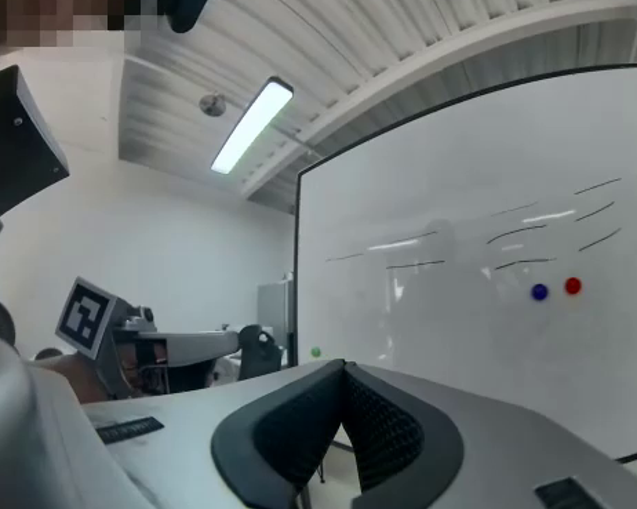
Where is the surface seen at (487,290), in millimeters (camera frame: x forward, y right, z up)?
(337, 338, -74)

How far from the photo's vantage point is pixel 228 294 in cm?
282.0

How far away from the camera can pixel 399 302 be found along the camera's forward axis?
46.5 cm

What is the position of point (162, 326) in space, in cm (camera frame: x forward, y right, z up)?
(221.1, -192.0, -85.6)

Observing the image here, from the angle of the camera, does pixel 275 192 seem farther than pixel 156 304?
Yes

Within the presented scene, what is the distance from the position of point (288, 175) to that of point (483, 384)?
3.193 meters

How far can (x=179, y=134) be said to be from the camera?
2.029 meters

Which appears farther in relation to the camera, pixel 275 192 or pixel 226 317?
pixel 275 192

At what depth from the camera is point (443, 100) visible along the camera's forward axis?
1566 millimetres

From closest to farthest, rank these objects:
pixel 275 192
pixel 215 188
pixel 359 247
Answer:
1. pixel 359 247
2. pixel 215 188
3. pixel 275 192

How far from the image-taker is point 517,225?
1.017 ft

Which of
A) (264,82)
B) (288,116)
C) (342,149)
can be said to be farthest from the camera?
(288,116)

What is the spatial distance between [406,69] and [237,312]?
332.7cm

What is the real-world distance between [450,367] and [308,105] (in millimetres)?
2291

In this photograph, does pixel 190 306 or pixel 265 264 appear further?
pixel 265 264

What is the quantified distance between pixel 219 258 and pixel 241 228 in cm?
57.9

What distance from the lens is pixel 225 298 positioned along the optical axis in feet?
9.119

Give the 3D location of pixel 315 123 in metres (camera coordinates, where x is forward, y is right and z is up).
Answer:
(1.969, -0.065, 1.360)

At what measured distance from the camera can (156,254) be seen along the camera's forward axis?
7.591 ft

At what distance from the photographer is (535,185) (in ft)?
0.941

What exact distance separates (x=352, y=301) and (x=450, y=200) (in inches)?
14.18

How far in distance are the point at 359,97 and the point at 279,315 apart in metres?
2.610

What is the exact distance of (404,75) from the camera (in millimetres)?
1239
